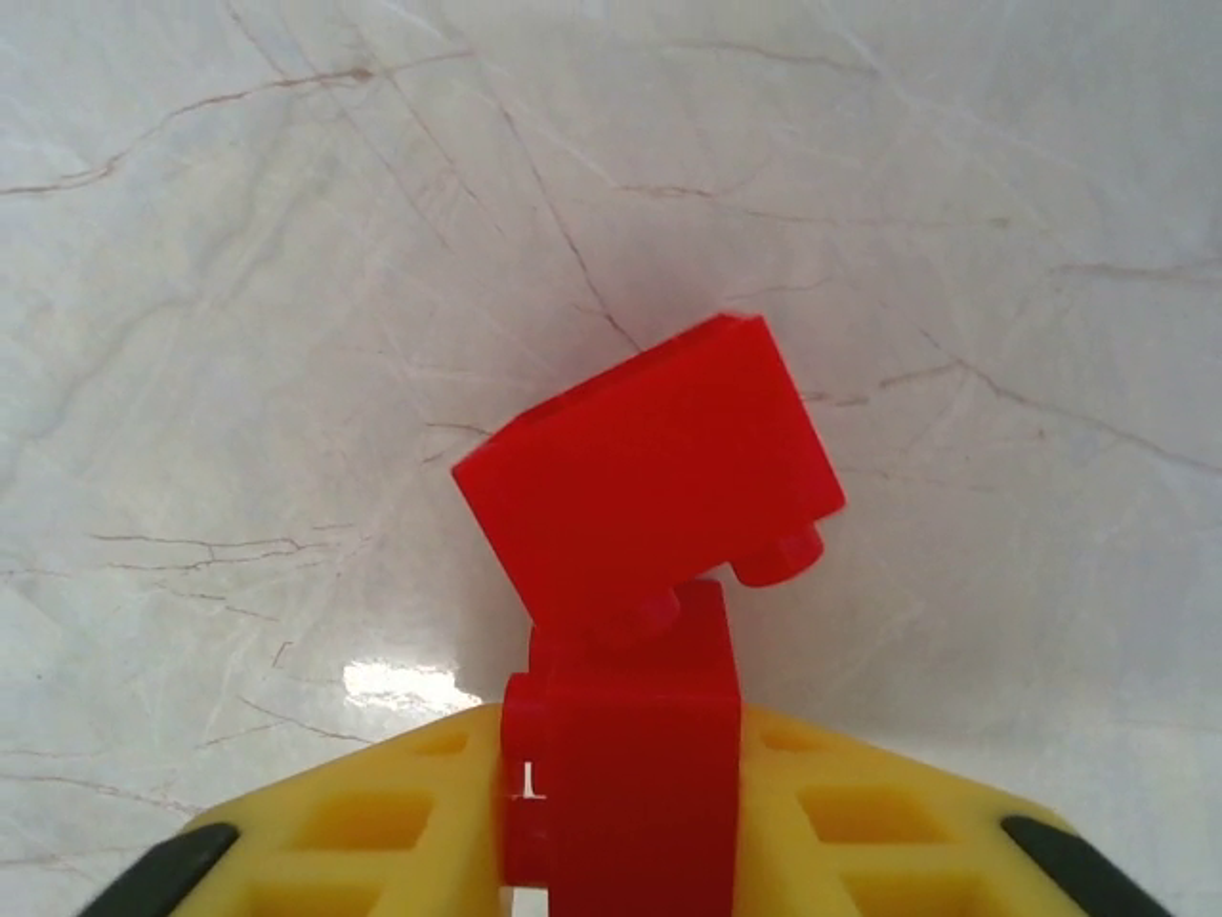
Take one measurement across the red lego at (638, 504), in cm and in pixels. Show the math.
Physical size ≈ 3.1 cm
Endpoints: (506, 571), (808, 418)
Apparent size = sqrt((808 - 506)^2 + (571 - 418)^2) = 339 px
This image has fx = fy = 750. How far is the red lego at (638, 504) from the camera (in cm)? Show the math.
Depth = focal length * physical size / apparent size = 750 * 3.1 / 339 = 6.9 cm
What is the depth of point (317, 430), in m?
0.102
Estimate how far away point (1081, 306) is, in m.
0.091
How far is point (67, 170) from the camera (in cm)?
9.7
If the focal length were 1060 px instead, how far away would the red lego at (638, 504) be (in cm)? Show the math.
Depth = focal length * physical size / apparent size = 1060 * 3.1 / 339 = 9.7 cm
